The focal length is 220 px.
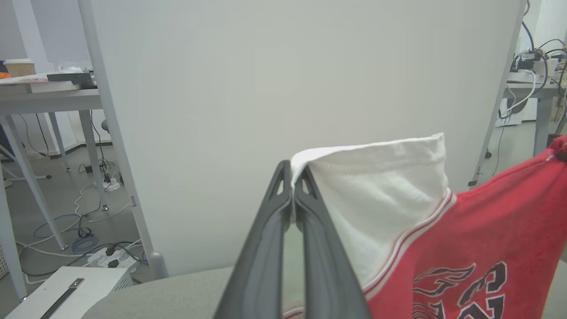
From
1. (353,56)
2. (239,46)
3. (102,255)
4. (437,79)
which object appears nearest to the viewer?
(239,46)

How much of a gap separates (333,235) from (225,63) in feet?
1.819

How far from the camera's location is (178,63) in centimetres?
51.9

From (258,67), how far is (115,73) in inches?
13.44

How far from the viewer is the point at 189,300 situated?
0.419 m

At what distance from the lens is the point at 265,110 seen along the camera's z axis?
594mm

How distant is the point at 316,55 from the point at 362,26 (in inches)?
5.60

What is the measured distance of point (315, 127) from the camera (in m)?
0.636

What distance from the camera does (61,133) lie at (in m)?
2.305

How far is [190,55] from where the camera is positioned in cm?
51.8

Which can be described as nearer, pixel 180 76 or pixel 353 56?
pixel 180 76

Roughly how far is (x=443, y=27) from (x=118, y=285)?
1.287 m

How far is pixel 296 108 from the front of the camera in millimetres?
607

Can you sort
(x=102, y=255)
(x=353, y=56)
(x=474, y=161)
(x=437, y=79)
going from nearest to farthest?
(x=353, y=56)
(x=437, y=79)
(x=474, y=161)
(x=102, y=255)

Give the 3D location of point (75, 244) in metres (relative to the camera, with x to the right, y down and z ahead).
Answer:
(-1.065, 0.478, 1.059)

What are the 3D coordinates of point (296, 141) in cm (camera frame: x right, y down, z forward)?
(4.0, -3.2, 64.0)

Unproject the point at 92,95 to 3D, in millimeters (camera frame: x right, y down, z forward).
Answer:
(-559, -166, 617)

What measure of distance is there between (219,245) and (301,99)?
542 mm

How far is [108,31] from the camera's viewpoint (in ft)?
1.553

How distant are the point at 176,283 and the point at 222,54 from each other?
541mm

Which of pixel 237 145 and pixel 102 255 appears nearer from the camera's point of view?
pixel 237 145

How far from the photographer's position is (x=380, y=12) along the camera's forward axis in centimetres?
55.8

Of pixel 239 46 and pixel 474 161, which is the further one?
pixel 474 161
